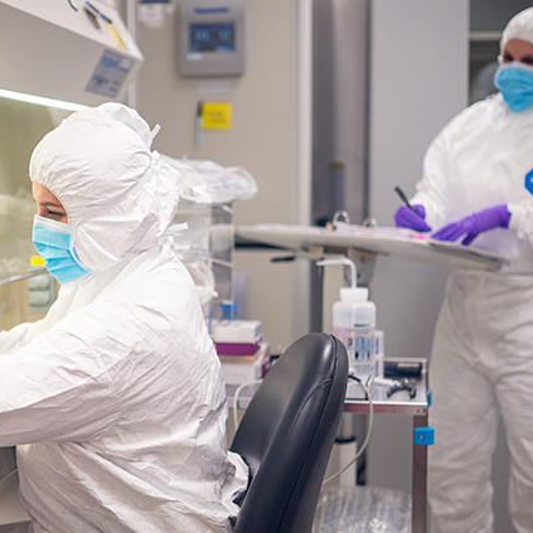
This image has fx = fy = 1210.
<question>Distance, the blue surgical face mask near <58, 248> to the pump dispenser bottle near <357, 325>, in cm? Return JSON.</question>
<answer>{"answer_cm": 73.9}</answer>
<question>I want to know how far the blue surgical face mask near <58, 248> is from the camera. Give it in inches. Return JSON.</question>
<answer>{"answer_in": 72.7}</answer>
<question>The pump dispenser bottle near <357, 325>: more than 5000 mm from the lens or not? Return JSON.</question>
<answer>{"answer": false}</answer>
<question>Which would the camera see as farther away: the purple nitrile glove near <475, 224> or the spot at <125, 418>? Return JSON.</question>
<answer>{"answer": "purple nitrile glove near <475, 224>"}</answer>
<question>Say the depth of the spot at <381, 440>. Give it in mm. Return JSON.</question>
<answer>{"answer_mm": 3147}</answer>
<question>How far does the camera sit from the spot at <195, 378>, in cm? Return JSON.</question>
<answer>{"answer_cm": 177.5}</answer>
